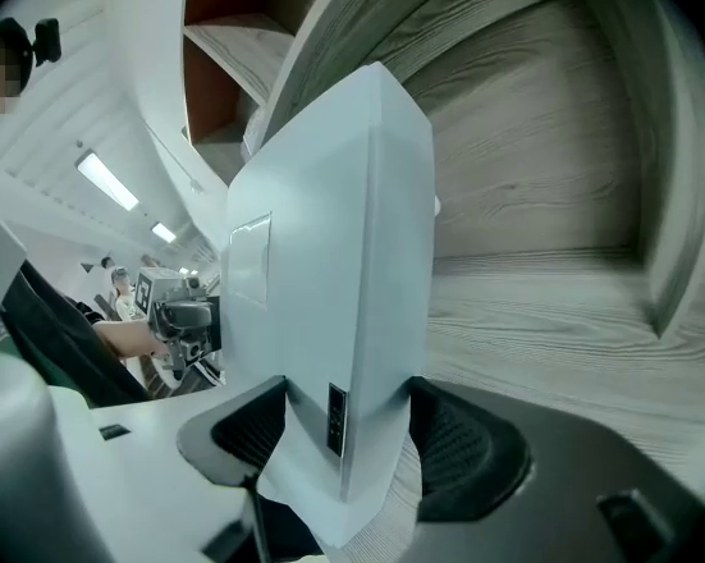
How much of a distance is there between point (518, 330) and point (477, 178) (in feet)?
0.651

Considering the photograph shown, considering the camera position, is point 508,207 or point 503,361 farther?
point 508,207

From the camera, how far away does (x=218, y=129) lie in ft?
1.175

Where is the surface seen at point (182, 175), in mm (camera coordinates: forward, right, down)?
(1188, -1429, -913)

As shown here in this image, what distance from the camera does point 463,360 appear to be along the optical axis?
207mm

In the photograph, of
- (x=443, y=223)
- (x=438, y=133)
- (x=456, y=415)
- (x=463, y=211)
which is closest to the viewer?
(x=456, y=415)

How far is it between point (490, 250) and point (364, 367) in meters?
0.315

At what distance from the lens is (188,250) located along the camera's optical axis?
3750mm

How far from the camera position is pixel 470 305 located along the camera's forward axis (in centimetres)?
25.4

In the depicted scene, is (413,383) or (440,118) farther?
(440,118)

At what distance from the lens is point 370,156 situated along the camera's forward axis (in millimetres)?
72

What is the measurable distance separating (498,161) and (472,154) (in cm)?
3.3

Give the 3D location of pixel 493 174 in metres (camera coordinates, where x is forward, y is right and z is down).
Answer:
(0.203, 0.182, -0.137)

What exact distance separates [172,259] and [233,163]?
5.018 metres

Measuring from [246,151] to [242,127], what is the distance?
0.141 metres

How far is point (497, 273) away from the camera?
10.17 inches

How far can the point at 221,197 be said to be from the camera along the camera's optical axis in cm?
95.2

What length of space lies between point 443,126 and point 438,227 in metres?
0.165

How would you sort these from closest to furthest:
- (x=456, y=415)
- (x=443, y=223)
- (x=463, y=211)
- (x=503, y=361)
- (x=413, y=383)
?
(x=456, y=415)
(x=413, y=383)
(x=503, y=361)
(x=463, y=211)
(x=443, y=223)

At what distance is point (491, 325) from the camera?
0.697ft

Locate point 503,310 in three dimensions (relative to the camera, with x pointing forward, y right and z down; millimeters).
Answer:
(215, 195, 36)

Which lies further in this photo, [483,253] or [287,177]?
[483,253]

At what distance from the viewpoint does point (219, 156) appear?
0.371m
